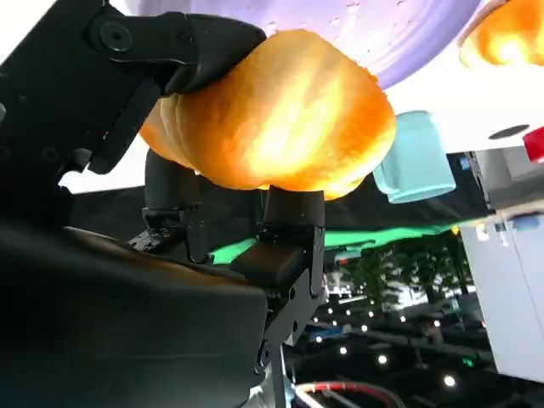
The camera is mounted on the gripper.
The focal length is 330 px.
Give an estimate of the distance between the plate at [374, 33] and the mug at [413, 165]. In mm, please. The direct distance between the plate at [374, 33] and the mug at [413, 165] works out to 193 mm.
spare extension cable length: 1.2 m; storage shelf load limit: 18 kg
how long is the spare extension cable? 1.2 m
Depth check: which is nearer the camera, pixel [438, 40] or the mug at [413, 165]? Looking at pixel [438, 40] and the mug at [413, 165], what sits nearer the lens is pixel [438, 40].
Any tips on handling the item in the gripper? Keep the grip light so the bun doesn't get squashed.
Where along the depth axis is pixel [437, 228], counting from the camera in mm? The camera depth at pixel [437, 228] is 965 mm.
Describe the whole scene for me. A black gripper is holding a shiny golden-brown bun in front of a light purple dish on a white surface. A light blue mug sits beside it, and another bun is partly visible at the top right. The background is dark, with a green strip, some trees and scattered small lights.
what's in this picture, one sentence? A black robot gripper holds a golden bun near a purple dish and a light blue mug, with a dark, light-dotted background behind.
